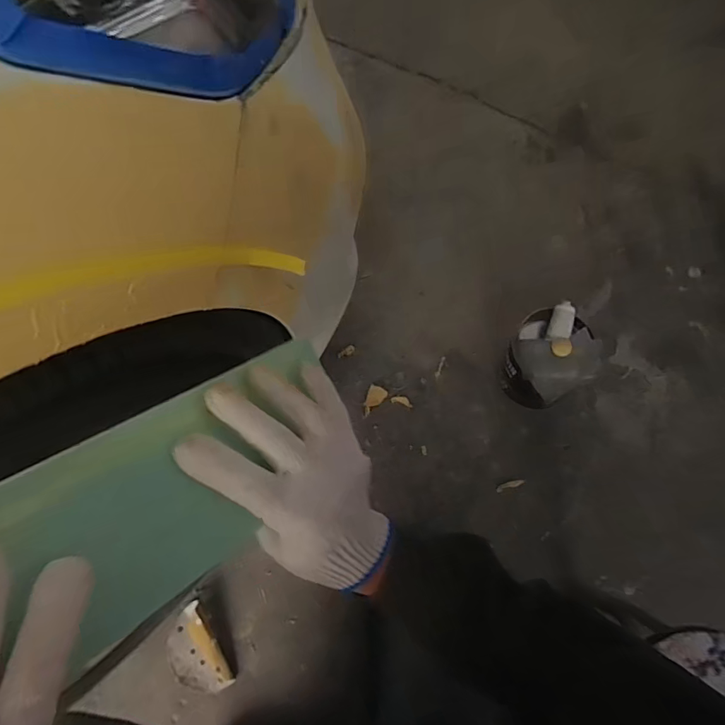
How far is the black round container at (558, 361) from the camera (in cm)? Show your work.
Edge pixels: (502, 384), (591, 330)
Physical size ≈ 19.8 cm
Apparent size = √((591 − 502)² + (384 − 330)²) = 104 px
Focal length ≈ 440 px
Depth = focal length × physical size / apparent size = 440 × 19.8 / 104 = 83.8 cm
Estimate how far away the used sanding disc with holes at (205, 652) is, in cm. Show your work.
Edge pixels: (180, 611), (218, 692)
Physical size ≈ 15.4 cm
Apparent size = √((218 − 180)² + (692 − 611)²) = 89 px
Depth = focal length × physical size / apparent size = 440 × 15.4 / 89 = 76.1 cm
